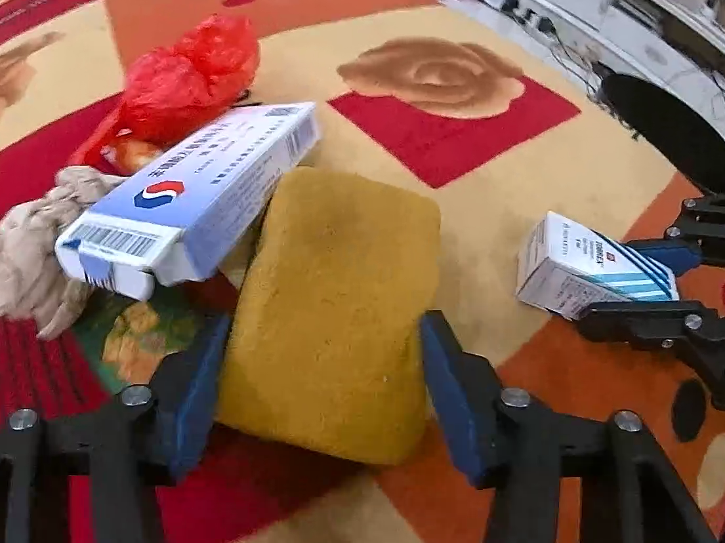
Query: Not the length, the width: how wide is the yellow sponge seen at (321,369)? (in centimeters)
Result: 5.3 centimeters
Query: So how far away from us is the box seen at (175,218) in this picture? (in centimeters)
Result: 11.4 centimeters
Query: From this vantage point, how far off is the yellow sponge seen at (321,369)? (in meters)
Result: 0.104 meters
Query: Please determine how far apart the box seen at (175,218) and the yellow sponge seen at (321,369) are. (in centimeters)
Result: 6.0 centimeters
